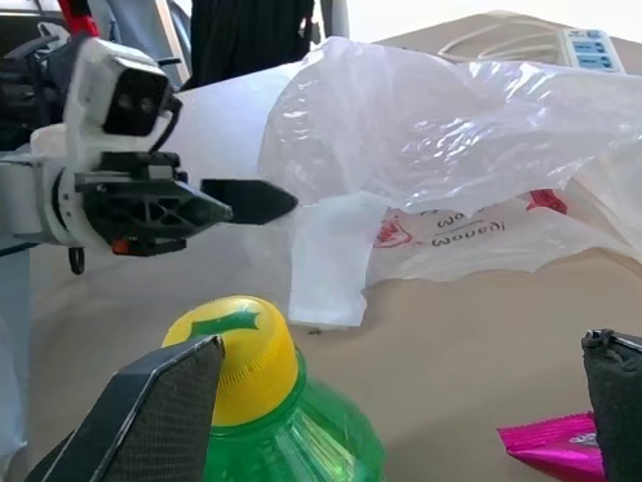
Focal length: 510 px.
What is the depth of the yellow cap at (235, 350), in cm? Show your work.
Physical span ≈ 2.8 cm
Opposite edges: (207, 304), (272, 409)
Apparent span = √((272 − 207)² + (409 − 304)²) = 123 px
Distance = focal length × physical span / apparent span = 510 × 2.8 / 123 = 11.6 cm
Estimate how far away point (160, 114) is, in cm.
31.0
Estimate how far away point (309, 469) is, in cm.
12.9
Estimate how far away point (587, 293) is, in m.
0.33
